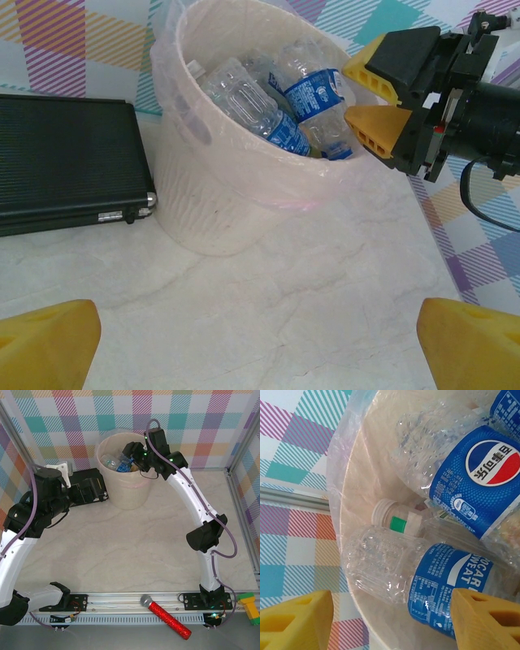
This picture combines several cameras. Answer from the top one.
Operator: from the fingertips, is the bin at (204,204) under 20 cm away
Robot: No
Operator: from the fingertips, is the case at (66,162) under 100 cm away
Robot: Yes
